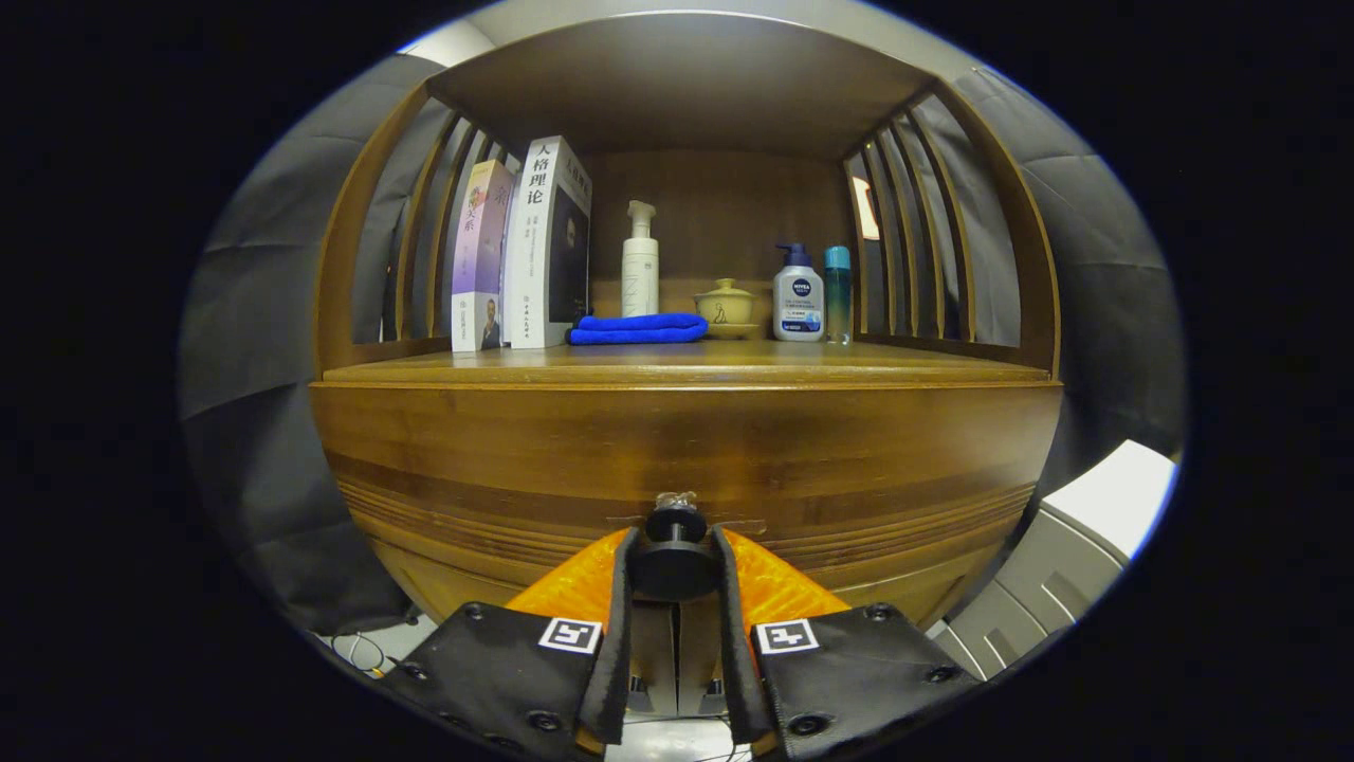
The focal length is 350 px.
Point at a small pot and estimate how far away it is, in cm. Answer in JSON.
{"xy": [726, 303], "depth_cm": 38.5}
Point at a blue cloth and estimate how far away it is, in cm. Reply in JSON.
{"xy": [651, 329], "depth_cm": 33.7}
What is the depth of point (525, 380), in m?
0.14
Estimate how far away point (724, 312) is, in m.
0.39
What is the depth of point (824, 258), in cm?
38.6
